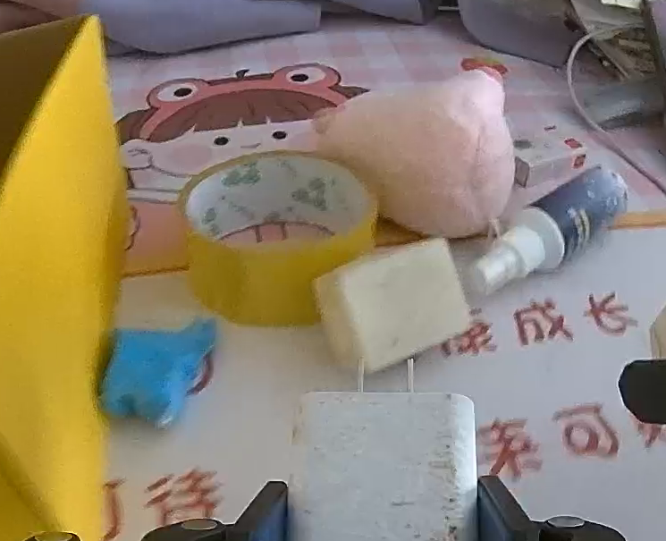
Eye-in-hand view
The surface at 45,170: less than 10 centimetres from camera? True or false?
False

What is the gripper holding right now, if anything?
It is holding a white plug-in charger with two metal prongs.

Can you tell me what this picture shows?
A gripper holds a white charger over a mat with a cartoon girl and red Chinese writing, where a roll of yellow tape, a pink plush toy, a spray bottle, a pale block and a small blue object are lying around.

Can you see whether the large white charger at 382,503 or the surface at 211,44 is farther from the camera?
The surface at 211,44

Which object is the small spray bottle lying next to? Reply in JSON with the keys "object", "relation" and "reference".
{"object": "small spray bottle", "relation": "next to", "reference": "pink plush toy"}

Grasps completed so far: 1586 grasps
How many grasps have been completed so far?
So far, 1586 grasps have been completed.

